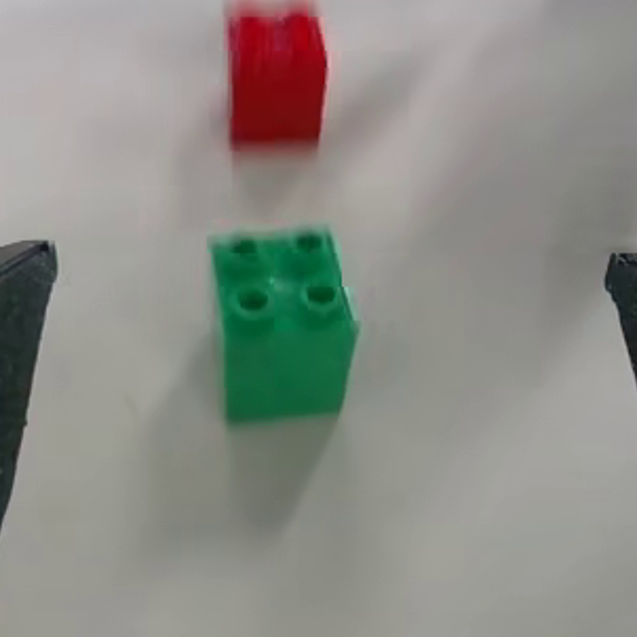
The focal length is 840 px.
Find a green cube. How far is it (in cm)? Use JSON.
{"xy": [285, 313], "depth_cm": 18.3}
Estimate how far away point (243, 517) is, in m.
0.19
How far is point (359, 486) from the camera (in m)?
0.20
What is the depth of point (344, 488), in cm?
19.5
